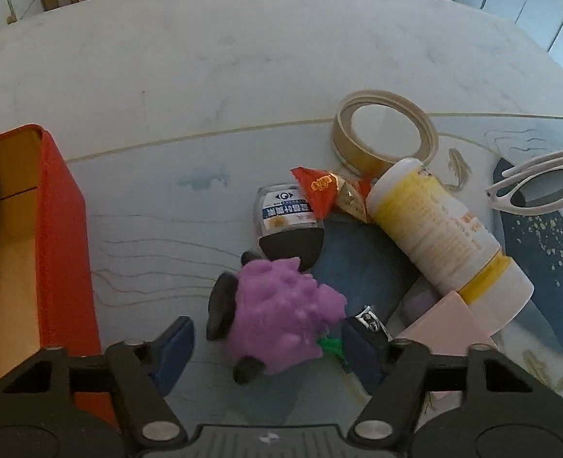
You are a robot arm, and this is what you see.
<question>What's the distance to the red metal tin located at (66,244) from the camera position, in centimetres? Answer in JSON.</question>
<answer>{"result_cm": 15.5}</answer>
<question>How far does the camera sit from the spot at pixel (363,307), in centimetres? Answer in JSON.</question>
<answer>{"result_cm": 19.3}</answer>
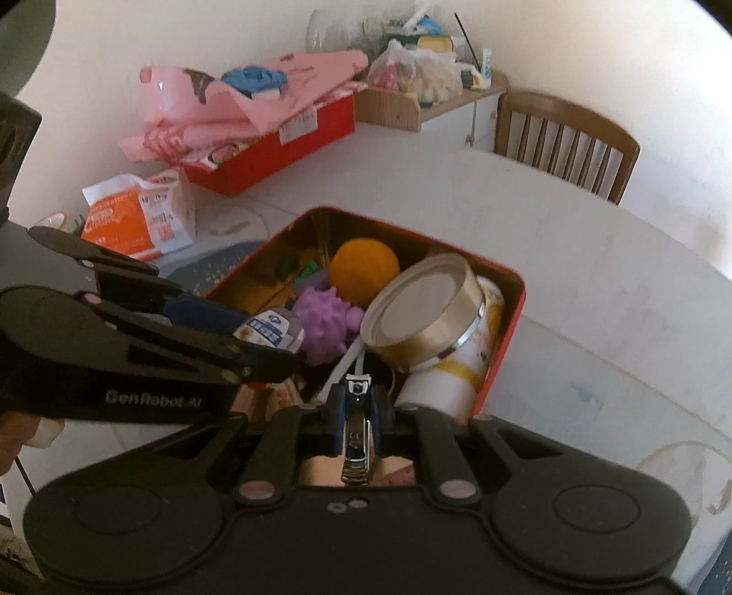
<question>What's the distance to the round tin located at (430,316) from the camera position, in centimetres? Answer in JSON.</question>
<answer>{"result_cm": 17.6}</answer>
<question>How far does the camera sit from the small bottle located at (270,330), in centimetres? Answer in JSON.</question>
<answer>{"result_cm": 18.2}</answer>
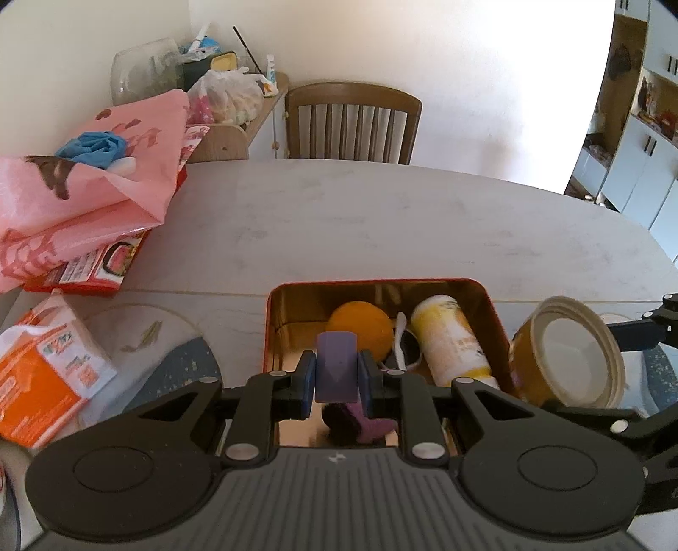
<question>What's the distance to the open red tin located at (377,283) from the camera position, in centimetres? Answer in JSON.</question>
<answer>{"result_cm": 25.3}</answer>
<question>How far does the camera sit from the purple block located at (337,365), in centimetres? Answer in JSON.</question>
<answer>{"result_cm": 14.2}</answer>
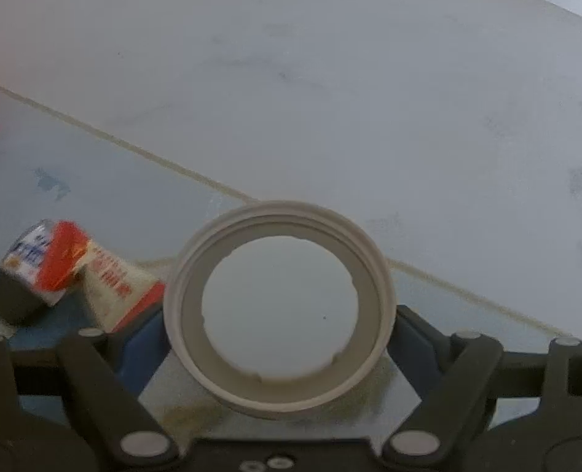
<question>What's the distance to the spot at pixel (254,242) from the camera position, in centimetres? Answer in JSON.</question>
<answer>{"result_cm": 13.6}</answer>
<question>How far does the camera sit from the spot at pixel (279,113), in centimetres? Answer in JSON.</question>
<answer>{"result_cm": 24.5}</answer>
